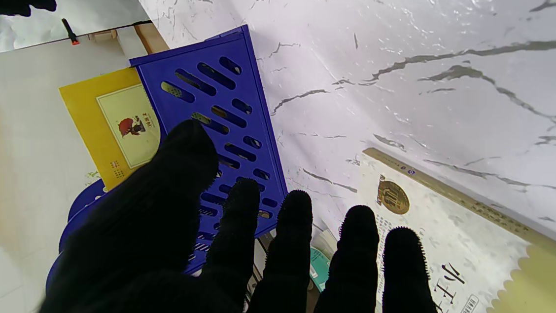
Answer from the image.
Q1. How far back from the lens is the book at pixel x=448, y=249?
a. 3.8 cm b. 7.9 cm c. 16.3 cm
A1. c

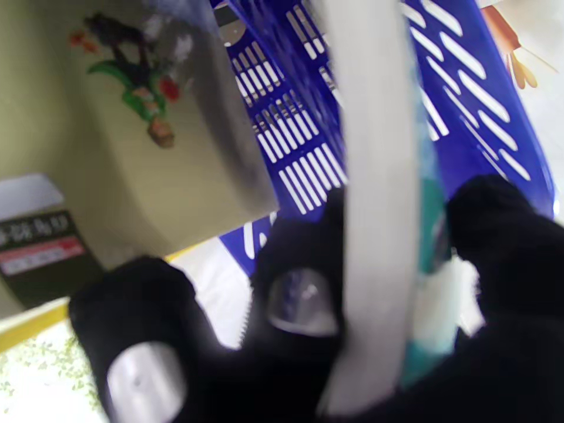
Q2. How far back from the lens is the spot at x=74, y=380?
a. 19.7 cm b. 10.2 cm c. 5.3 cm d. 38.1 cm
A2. d

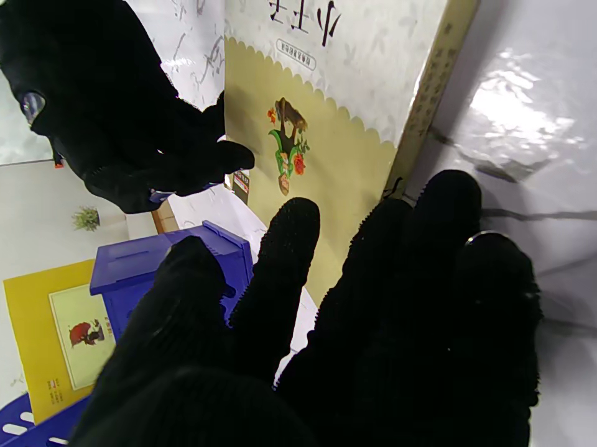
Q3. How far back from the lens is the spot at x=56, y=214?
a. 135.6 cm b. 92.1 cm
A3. b

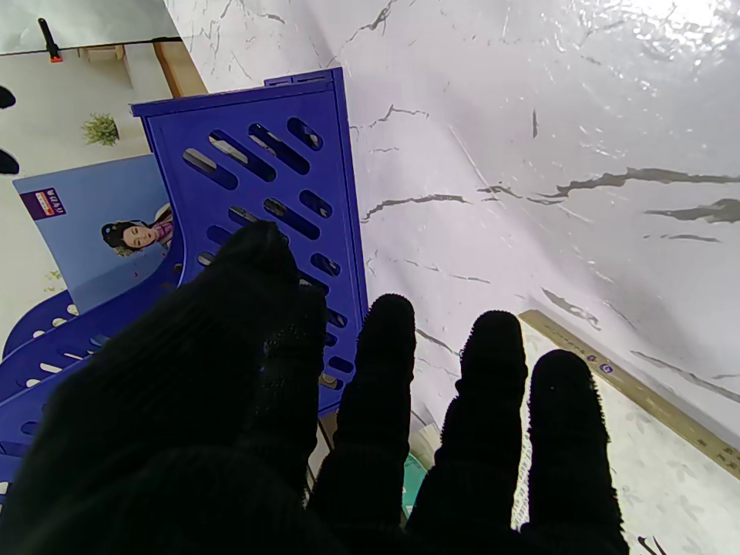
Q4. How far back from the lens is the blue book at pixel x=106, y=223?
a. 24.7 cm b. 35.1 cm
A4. b

